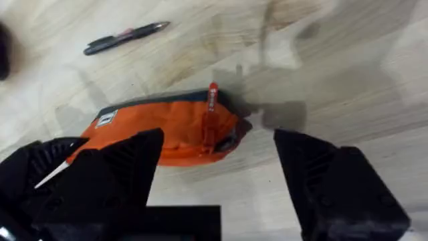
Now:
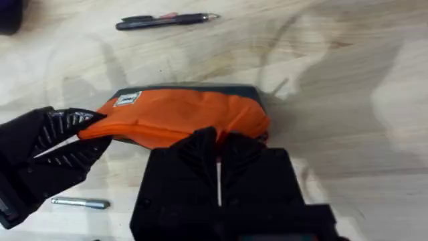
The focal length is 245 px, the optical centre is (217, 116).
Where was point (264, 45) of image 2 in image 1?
[215, 41]
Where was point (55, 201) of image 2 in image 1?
hidden
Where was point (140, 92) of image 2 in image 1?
[116, 111]
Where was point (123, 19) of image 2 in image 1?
[89, 44]
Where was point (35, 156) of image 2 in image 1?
[35, 187]
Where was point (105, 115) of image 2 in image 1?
[88, 138]
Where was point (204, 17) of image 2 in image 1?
[156, 26]
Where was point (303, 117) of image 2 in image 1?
[268, 102]
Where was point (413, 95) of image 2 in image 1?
[364, 59]
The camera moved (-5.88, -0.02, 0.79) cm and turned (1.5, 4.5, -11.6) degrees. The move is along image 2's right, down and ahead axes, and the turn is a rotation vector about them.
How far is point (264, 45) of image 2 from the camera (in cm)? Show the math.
Same point in image 1: (215, 41)
Lens distortion: small
Corrected for the turn = (215, 41) rotated by (-1.5, -4.5, 11.6) degrees = (210, 47)
Shift in x = 210 - 264 = -54 px
Pixels from centre = 210 - 217 = -7 px
Depth = (focal length * move right - pixels from centre * move ahead) / shift = (245 * (-5.88) - (-7) * 0.79) / (-54) = (-1440.6 - (-5.53)) / (-54) = -1435.07 / (-54) = 26.6 cm
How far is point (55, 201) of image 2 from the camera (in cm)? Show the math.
Same point in image 1: hidden, so can't triangulate
Estimated depth ≈ 46.6 cm
